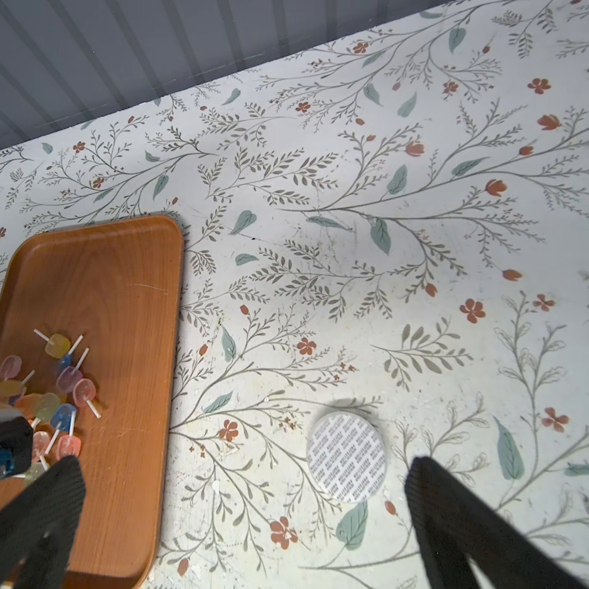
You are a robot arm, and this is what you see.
Q: Which way is the orange tray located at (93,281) from the gripper, left or right? Reply in plain English.
A: Pretty sure it's left.
Q: Distance from the jaw tips to the orange tray along the approach axis? Reply in plain English.
A: 0.253 m along the approach axis.
Q: How far is the patterned lid from the end effector fingertips? Reply in plain English.
A: roughly 0.161 m
